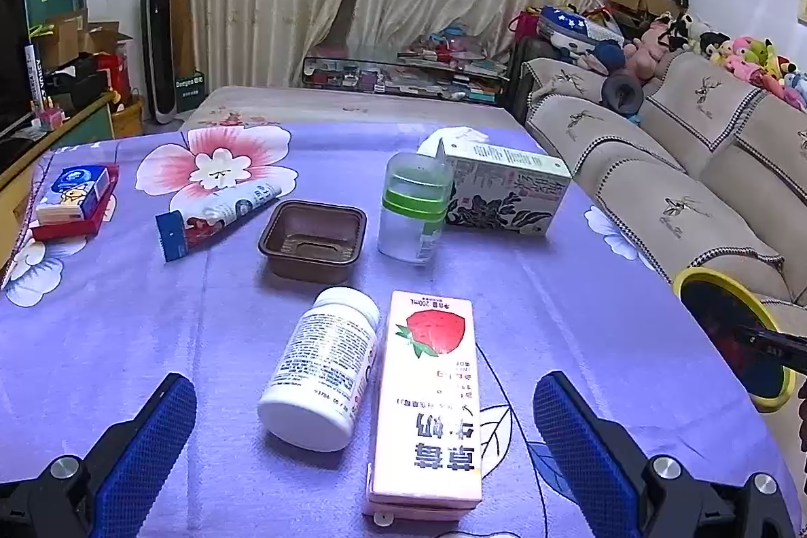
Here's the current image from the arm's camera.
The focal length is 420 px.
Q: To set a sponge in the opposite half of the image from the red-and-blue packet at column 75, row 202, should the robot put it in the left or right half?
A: Right.
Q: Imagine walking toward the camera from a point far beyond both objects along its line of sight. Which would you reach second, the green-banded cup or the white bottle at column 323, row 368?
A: The white bottle.
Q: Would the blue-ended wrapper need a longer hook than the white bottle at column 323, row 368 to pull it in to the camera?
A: Yes.
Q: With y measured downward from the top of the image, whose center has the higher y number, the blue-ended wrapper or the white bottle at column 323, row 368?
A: The white bottle.
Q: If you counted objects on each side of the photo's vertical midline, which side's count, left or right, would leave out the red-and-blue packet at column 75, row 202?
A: Right.
